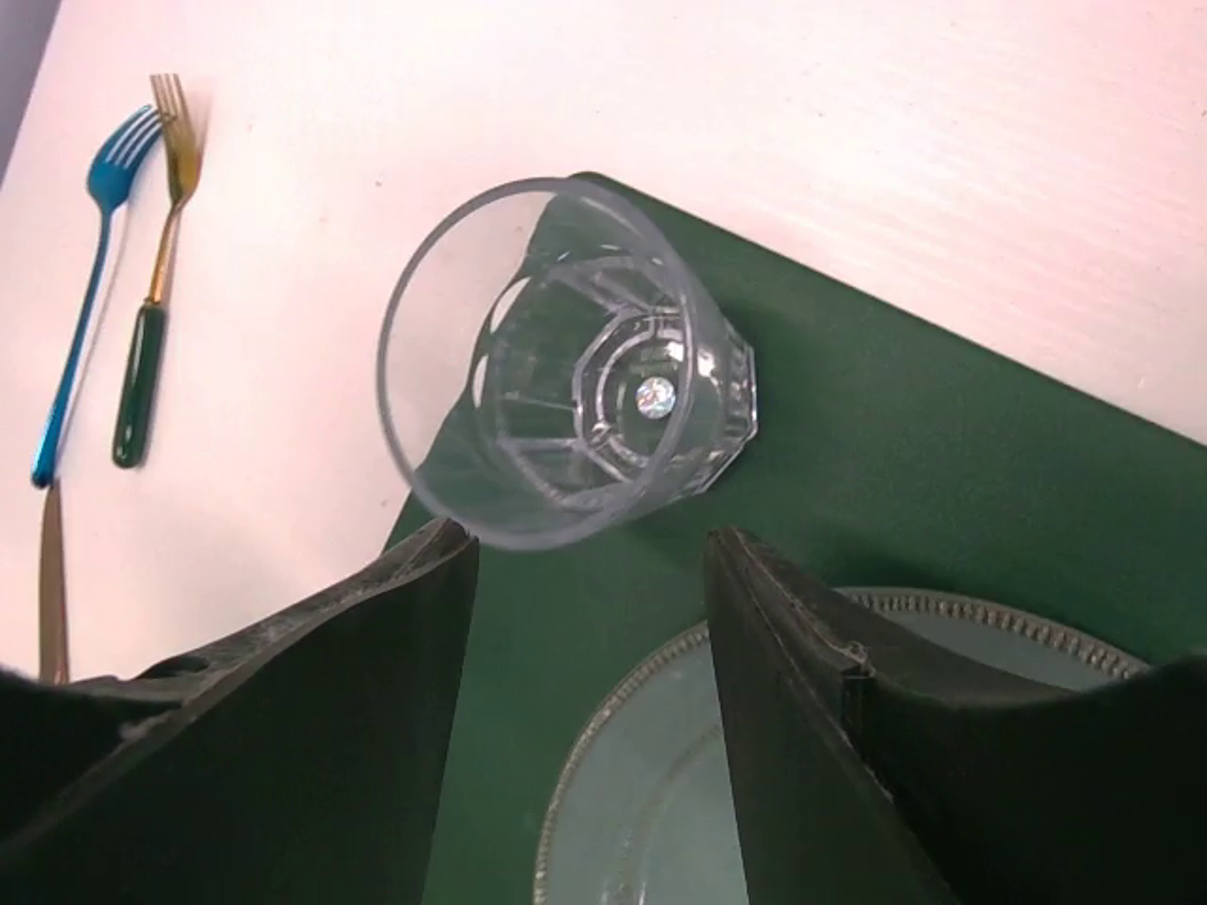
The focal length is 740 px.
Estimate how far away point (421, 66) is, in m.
0.300
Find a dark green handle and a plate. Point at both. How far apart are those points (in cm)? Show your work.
Dark green handle: pixel (140, 381), depth ≈ 36.6 cm
Plate: pixel (638, 830), depth ≈ 23.0 cm
Offset across the image ≈ 28.5 cm
Depth offset = 36.6 - 23.0 = 13.6 cm
Total distance = √(offset across the image² + depth offset²) = √(28.5² + 13.6²) = 31.6 cm
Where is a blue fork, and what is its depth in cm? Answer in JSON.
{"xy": [119, 159], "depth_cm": 38.3}
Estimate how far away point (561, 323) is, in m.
0.226
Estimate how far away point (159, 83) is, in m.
0.372
